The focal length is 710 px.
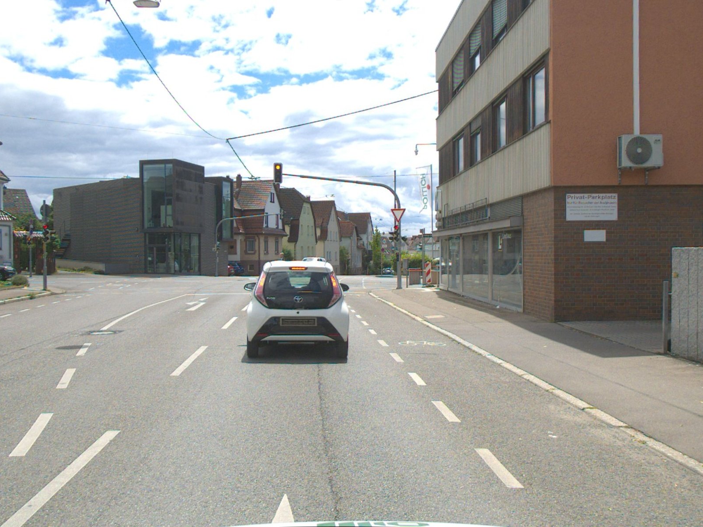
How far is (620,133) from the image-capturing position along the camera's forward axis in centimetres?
1636

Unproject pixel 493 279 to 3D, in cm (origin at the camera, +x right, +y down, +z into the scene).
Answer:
(450, 47, 2260)

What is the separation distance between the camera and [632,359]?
1092 cm

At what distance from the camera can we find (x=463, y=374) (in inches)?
390

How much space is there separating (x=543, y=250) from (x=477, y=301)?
754 cm

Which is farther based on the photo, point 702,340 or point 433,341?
point 433,341

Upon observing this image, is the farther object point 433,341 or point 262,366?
point 433,341

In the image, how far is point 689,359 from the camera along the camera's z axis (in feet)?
35.0

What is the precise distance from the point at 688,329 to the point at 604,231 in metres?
5.96

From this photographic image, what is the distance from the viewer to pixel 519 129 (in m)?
19.3

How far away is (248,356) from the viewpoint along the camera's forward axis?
10702 mm

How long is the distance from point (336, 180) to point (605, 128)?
21.6m

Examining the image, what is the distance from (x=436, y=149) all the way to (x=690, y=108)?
55.2 feet

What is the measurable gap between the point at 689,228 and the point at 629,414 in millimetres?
10840

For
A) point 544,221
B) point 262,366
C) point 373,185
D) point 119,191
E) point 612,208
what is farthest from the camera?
point 119,191

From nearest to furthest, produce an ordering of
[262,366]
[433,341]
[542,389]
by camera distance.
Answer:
[542,389], [262,366], [433,341]

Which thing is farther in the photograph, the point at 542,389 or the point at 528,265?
the point at 528,265

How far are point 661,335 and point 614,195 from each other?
3.92 metres

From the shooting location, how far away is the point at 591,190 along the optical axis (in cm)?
1611

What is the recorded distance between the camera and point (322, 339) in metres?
10.5

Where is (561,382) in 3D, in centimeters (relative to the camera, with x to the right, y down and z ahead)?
(270, 146, 920)

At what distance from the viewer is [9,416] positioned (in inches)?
276

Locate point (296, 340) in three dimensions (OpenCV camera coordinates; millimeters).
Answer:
(-811, 1087, 10518)
